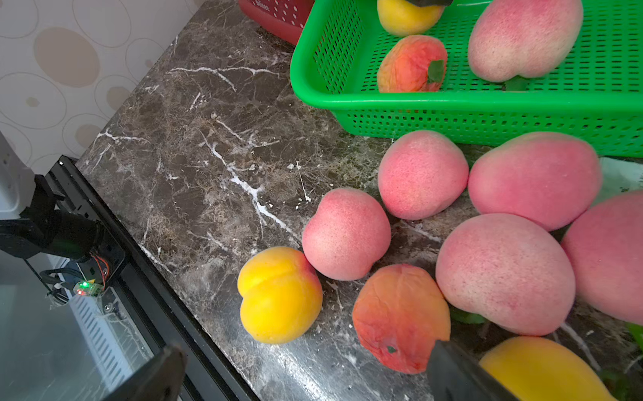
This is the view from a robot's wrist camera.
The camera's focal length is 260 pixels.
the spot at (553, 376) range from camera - 15 centimetres
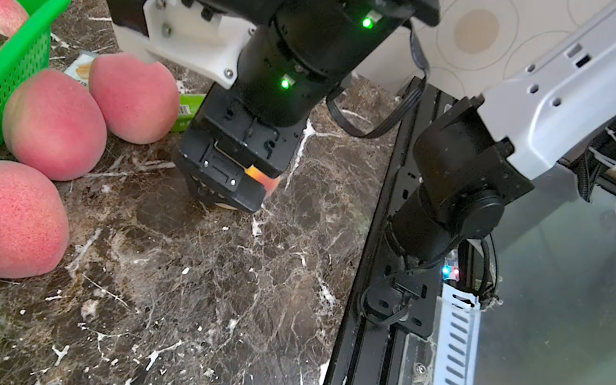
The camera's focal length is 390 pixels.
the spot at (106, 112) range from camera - 33 centimetres
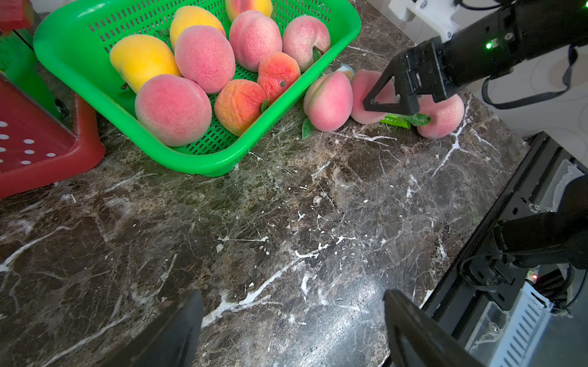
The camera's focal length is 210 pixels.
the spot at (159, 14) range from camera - 30 centimetres
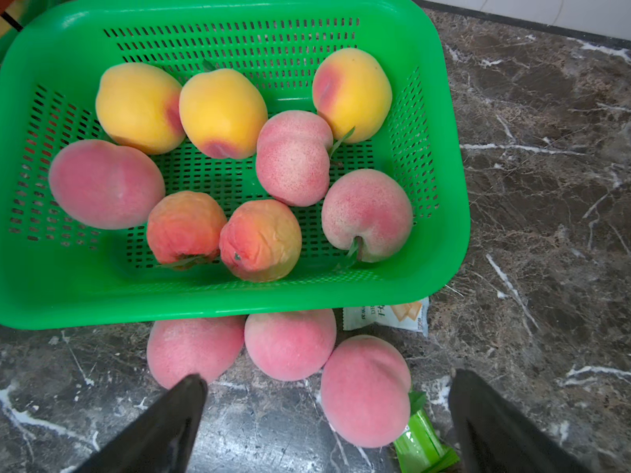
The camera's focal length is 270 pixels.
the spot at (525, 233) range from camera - 28 centimetres
